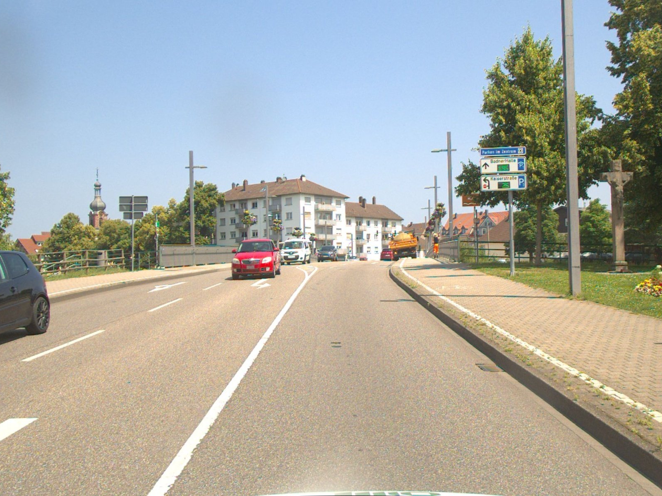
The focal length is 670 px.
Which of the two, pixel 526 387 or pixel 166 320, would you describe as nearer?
pixel 526 387

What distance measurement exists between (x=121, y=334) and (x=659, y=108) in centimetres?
2492

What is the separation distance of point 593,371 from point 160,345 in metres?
6.21

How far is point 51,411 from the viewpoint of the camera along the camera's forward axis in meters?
6.32

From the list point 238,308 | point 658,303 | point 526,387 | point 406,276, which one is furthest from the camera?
point 406,276

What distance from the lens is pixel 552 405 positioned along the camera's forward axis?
6448mm

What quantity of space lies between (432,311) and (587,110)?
1722 cm

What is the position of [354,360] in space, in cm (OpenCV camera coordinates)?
(31, 141, 879)

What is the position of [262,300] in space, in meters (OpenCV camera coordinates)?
(-1.75, 1.29, 17.23)

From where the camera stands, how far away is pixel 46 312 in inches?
492

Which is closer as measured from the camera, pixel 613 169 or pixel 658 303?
pixel 658 303

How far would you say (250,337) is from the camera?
10.9 meters

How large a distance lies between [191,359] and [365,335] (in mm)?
3267

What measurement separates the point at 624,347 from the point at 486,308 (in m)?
4.95

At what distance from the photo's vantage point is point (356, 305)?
15834 millimetres

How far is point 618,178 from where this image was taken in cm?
2480

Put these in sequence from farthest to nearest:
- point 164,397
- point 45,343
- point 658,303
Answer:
point 658,303
point 45,343
point 164,397

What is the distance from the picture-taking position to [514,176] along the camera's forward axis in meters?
21.9

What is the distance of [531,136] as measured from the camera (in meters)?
25.0

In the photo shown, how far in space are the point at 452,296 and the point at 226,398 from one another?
1001cm

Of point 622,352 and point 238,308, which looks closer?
point 622,352

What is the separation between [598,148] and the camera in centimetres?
2560

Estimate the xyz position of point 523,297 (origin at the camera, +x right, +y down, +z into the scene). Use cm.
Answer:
(435, 108, 1499)
